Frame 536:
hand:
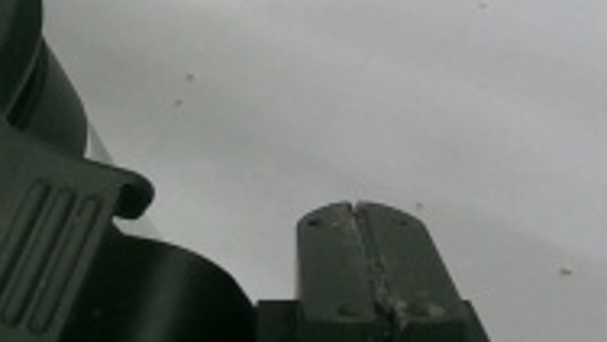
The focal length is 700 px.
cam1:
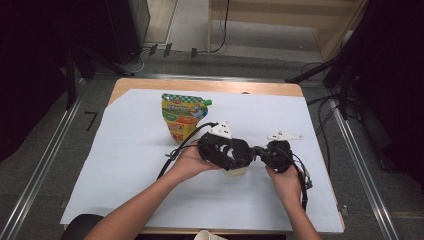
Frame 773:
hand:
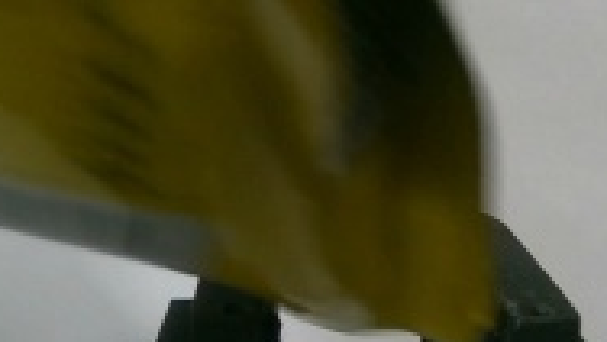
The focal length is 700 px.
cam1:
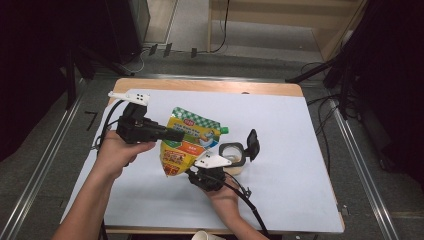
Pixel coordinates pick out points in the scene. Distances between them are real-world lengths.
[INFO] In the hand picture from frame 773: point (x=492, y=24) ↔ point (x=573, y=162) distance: 7.3 cm
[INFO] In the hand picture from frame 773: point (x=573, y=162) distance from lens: 19.3 cm
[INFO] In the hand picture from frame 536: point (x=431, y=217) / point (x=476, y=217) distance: 1.0 cm
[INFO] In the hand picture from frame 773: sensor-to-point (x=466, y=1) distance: 26.0 cm
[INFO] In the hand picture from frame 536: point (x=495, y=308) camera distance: 14.7 cm
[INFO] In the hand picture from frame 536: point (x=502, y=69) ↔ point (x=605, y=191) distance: 4.2 cm
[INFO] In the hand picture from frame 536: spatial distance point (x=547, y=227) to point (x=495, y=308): 2.3 cm
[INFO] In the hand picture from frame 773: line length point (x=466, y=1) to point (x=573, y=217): 11.0 cm
